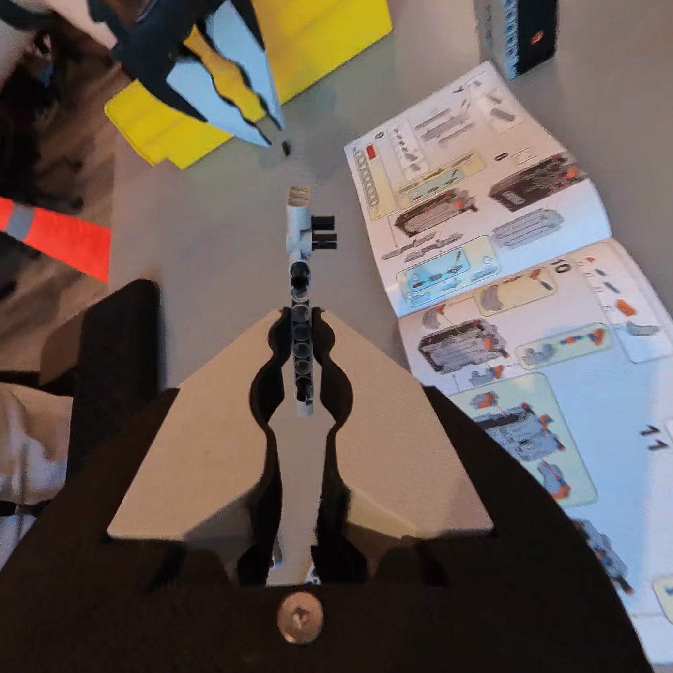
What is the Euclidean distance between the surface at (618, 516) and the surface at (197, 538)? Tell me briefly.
The Euclidean distance from the surface at (618, 516) to the surface at (197, 538) measures 19.8 cm.
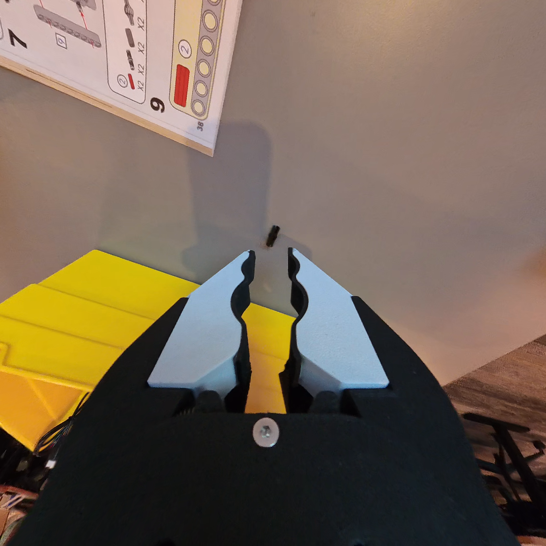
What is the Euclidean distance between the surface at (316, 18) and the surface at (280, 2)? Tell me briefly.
The Euclidean distance from the surface at (316, 18) to the surface at (280, 2) measures 1.6 cm.
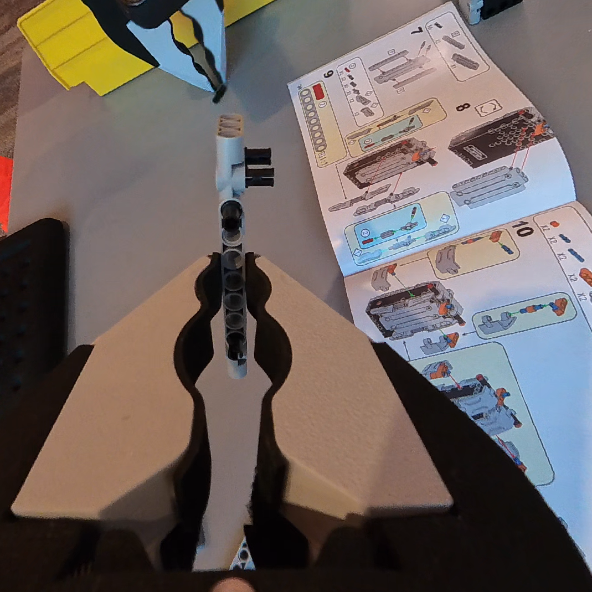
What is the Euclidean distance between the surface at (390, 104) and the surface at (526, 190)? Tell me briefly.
The Euclidean distance from the surface at (390, 104) to the surface at (526, 190) measures 11.1 cm.
